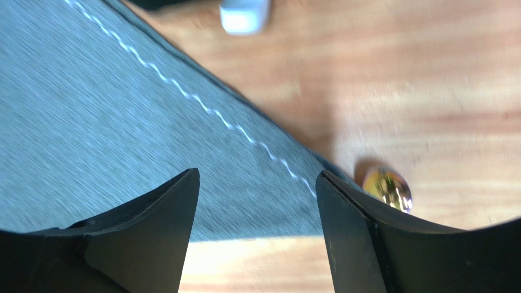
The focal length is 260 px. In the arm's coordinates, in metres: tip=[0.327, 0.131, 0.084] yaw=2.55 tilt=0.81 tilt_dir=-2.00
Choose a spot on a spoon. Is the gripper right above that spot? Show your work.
Spoon: at (386, 186)
Spot straight below the gripper: (272, 159)
Gap right in the image ~ 0.084 m
Gap up in the image ~ -0.016 m
Image right, in the arm's axes = (cos(yaw), sin(yaw)) = (cos(2.55), sin(2.55)) = (-0.830, 0.558)
Image up, in the arm's axes = (-sin(yaw), cos(yaw)) = (-0.558, -0.830)
Move = gap right * image right + gap up * image up = 0.084 * (-0.830, 0.558) + (-0.016) * (-0.558, -0.830) = (-0.061, 0.060) m
Goal = tip + move = (0.327, 0.131) + (-0.061, 0.060) = (0.266, 0.191) m
Distance to move = sqrt((-0.061)**2 + 0.060**2) = 0.086 m
Lined up (within 0.02 m)? 0.086 >= 0.02, so no
